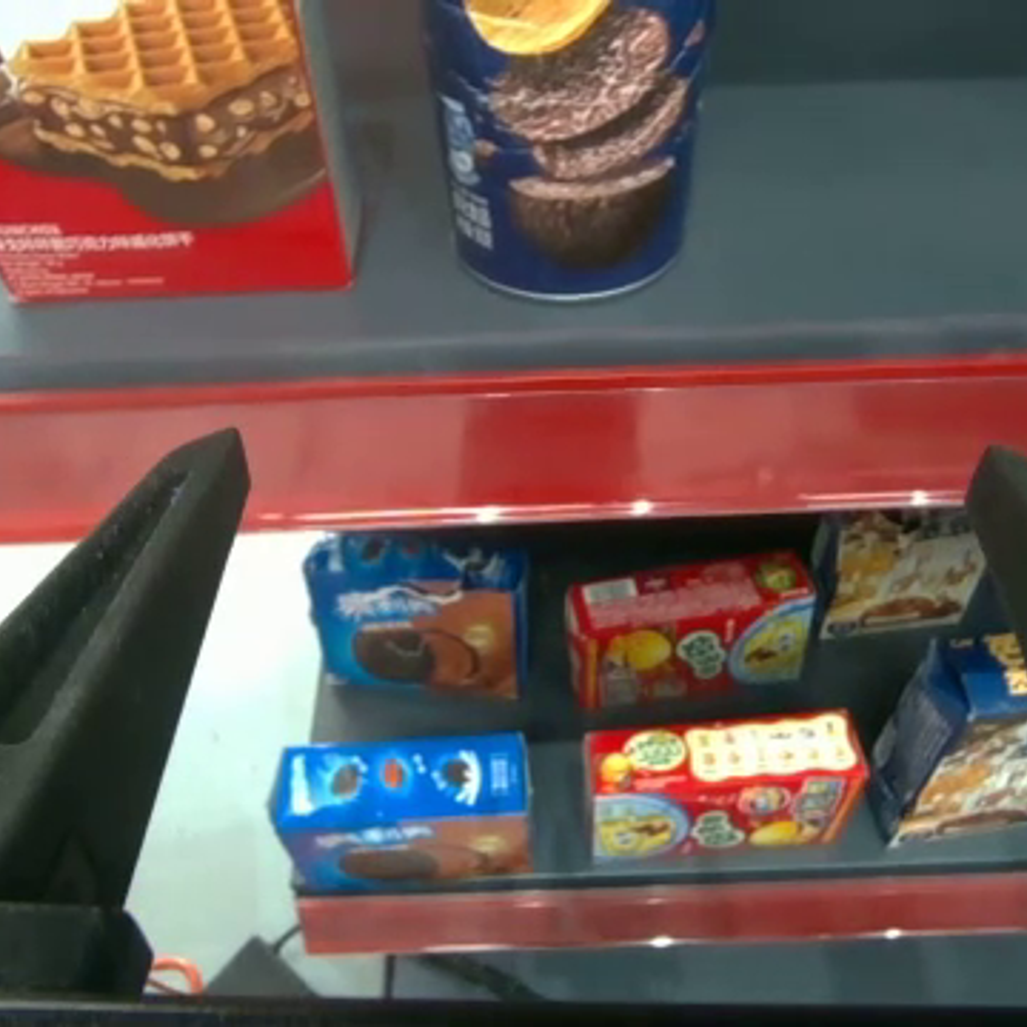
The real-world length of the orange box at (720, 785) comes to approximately 13.6 cm.
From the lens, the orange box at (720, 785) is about 45.8 cm away.
